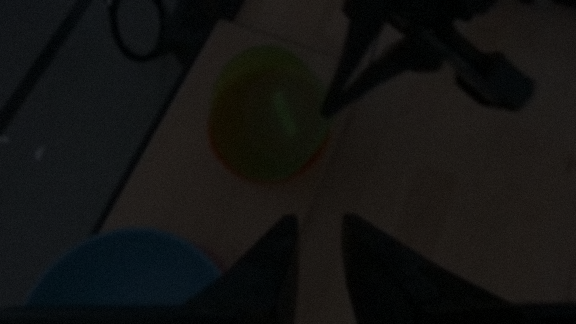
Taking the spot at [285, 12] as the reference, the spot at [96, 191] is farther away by 33.4 in.
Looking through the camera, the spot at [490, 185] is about 15.9 in away.
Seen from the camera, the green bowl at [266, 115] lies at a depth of 14.0 in.
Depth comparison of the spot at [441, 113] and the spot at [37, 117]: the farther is the spot at [37, 117].
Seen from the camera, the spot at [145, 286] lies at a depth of 11.0 in.
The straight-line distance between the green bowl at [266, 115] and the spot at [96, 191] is 47.9 in.
